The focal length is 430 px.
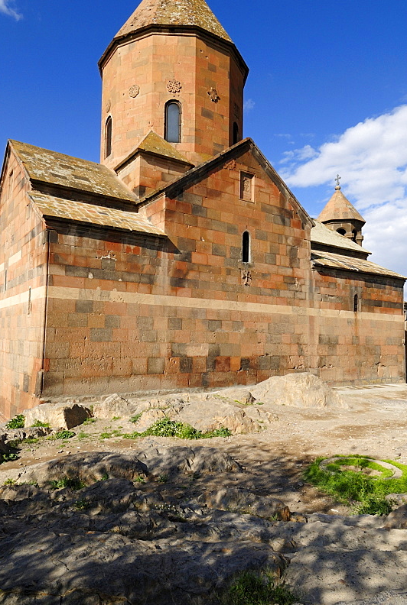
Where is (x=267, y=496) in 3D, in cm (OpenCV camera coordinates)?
(77, 235, 532)

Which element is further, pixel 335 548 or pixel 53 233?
pixel 53 233

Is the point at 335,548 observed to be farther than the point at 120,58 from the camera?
No

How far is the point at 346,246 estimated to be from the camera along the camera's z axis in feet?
70.8

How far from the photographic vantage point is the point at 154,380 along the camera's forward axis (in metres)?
11.2

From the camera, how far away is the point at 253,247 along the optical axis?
1370 centimetres

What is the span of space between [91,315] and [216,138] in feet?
30.9

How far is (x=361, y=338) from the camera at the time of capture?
17.0 meters

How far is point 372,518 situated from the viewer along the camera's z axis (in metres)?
4.31

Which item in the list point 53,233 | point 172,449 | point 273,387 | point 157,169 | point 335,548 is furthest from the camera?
point 157,169

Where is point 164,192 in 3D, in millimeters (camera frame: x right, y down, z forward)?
(-1074, -3054, 11655)

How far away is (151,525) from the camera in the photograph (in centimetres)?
391

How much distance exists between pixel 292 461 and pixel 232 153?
9.56m

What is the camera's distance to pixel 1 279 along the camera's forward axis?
14.4 metres

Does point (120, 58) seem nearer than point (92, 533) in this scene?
No

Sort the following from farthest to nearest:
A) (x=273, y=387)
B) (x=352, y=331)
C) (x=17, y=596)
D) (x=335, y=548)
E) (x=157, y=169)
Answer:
(x=352, y=331)
(x=157, y=169)
(x=273, y=387)
(x=335, y=548)
(x=17, y=596)

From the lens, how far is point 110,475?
5388mm

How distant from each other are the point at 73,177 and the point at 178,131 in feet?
16.7

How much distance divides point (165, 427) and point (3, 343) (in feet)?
24.5

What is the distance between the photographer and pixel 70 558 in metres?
3.06

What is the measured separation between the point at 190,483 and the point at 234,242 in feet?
28.7

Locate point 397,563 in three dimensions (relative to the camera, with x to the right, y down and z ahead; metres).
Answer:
(1.39, 1.88, 3.22)

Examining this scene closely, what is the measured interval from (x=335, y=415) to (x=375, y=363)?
7.79 metres
